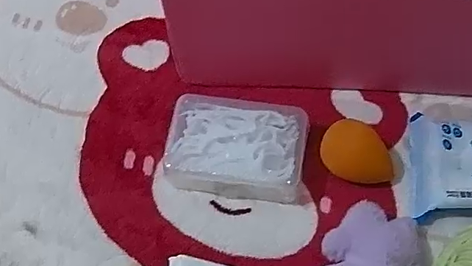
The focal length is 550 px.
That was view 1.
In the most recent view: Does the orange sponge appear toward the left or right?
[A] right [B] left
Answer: A
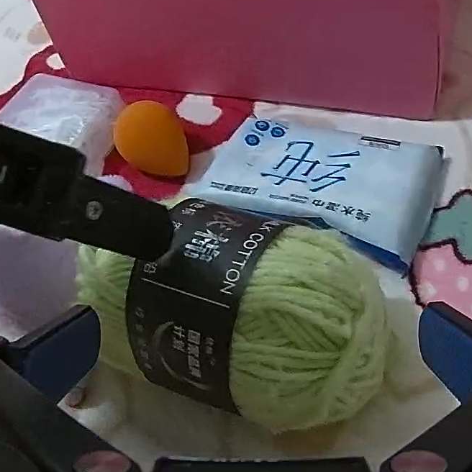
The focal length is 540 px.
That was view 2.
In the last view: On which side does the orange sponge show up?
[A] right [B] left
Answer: B
